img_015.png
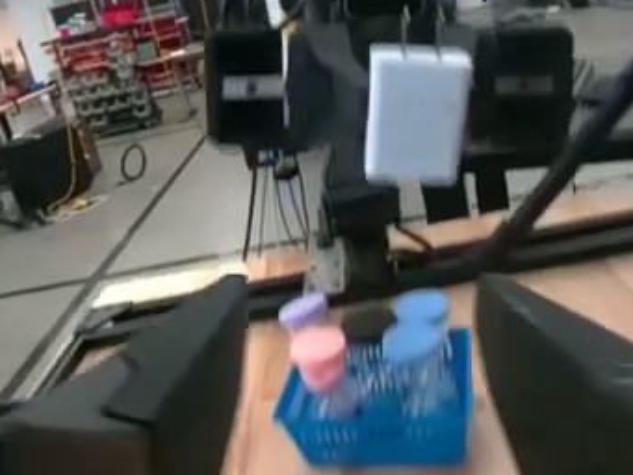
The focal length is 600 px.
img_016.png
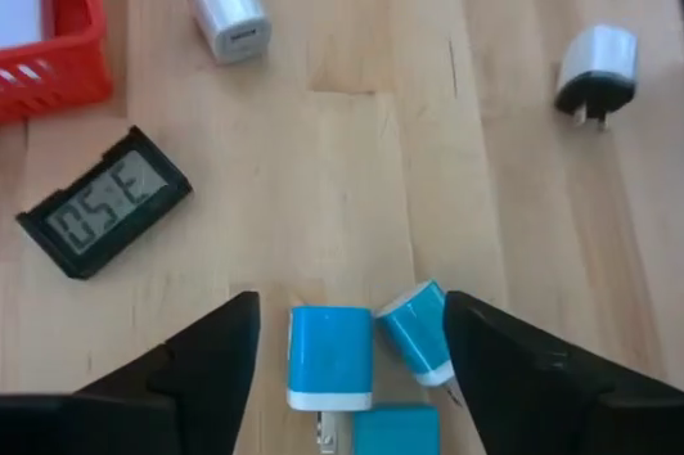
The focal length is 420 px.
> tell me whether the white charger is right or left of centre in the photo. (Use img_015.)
Right.
